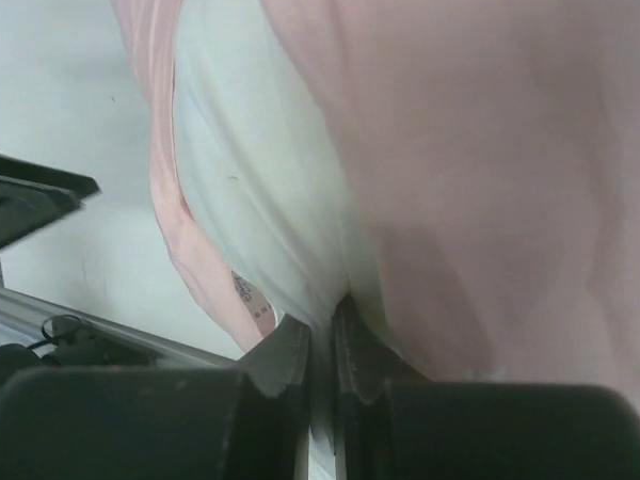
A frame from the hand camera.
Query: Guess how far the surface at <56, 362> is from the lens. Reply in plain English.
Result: The camera is separated from the surface at <56, 362> by 48.3 cm.
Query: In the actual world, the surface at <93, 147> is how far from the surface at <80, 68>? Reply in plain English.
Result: distance from the surface at <93, 147> to the surface at <80, 68> is roughly 8.8 cm
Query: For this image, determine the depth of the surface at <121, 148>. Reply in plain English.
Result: The distance between the lens and the surface at <121, 148> is 47.1 cm.
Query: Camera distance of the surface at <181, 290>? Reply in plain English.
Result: The surface at <181, 290> has a depth from the camera of 46.4 cm.
